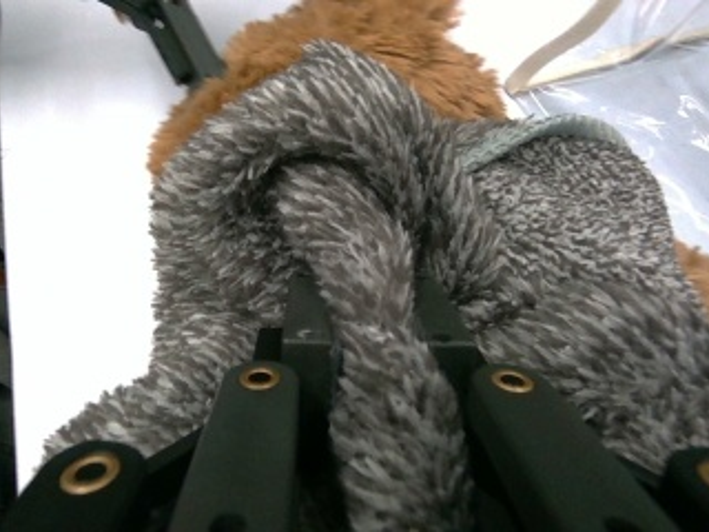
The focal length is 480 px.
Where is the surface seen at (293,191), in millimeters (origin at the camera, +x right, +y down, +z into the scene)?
(-11, -14, 87)

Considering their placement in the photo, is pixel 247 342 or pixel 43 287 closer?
pixel 247 342

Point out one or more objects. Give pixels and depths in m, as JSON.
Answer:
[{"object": "grey garment", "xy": [559, 222], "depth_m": 0.125}]

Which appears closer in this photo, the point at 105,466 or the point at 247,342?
the point at 105,466

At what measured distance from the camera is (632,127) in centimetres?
29.9

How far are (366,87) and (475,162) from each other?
0.055 metres

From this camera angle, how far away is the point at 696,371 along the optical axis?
0.093 metres

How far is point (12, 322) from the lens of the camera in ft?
0.688

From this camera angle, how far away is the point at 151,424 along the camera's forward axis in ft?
0.273

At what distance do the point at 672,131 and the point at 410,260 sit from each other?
0.939ft

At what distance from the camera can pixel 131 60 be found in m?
0.294

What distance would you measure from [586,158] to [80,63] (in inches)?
11.61

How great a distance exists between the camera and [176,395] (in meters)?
0.086

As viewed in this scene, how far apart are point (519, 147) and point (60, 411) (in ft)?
0.670

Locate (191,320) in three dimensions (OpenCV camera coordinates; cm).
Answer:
(-3.3, 1.1, 9.4)

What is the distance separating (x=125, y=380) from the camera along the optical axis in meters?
0.203

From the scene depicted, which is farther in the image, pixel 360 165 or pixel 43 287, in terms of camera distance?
pixel 43 287

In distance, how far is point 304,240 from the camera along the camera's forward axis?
0.085 meters
